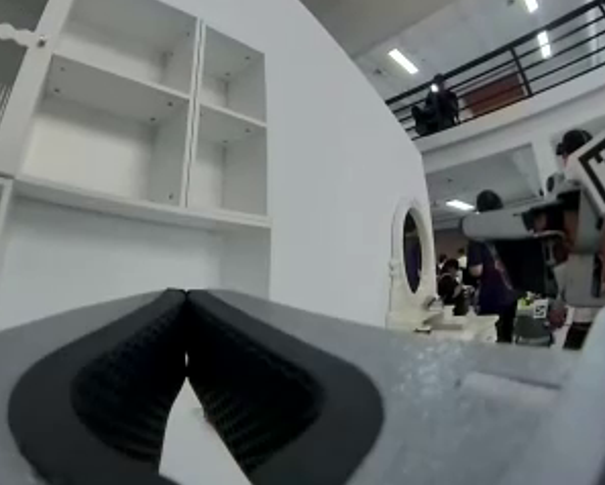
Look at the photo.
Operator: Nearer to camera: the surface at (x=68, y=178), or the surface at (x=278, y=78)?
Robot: surface at (x=68, y=178)
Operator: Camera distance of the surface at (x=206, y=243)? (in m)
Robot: 1.06
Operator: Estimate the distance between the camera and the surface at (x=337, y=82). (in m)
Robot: 1.85
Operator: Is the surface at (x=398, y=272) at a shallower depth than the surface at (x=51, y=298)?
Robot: No
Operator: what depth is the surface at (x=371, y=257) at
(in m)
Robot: 1.87
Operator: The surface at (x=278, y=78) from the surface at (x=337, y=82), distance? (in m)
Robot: 0.61
